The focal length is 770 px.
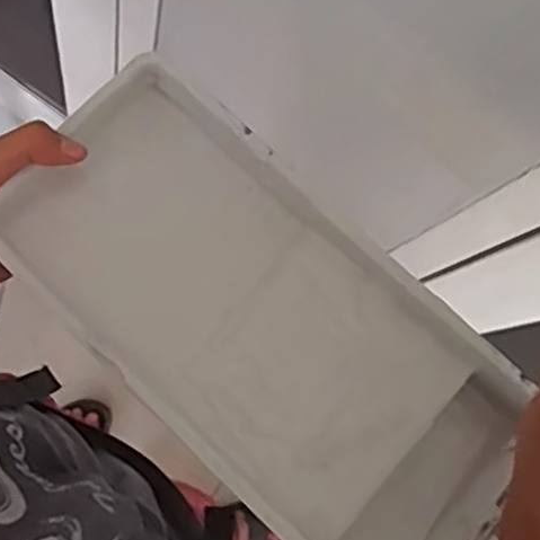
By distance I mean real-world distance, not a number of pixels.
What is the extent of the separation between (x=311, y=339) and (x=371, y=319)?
0.037 metres

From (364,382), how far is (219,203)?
13.6 centimetres

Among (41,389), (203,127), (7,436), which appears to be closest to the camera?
(7,436)

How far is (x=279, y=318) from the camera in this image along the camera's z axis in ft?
1.522

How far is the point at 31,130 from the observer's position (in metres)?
0.415

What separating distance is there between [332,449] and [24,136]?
0.801ft

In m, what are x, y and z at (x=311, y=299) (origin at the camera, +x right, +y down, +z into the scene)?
(0.024, 0.016, 0.466)

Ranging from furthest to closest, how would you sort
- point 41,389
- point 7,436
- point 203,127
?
point 41,389
point 203,127
point 7,436

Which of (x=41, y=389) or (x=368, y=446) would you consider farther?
(x=41, y=389)

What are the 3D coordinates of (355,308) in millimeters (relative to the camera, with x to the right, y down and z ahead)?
(49, 21, 467)

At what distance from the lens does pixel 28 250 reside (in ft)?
1.447

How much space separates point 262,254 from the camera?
1.552 ft

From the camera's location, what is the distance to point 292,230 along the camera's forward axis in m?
0.476

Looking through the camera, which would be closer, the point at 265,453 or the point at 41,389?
the point at 265,453

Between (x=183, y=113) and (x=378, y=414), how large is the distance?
21.2 cm

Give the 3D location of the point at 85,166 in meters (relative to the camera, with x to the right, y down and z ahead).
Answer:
(-0.114, -0.064, 0.462)

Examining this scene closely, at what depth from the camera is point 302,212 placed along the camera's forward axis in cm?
47.8

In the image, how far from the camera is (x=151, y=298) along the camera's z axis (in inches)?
18.20

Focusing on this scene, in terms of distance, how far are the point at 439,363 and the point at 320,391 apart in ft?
0.232

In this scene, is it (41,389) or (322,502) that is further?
(41,389)

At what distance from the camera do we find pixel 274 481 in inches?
17.25

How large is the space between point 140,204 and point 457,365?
0.209 metres

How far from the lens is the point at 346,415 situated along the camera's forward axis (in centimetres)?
45.6
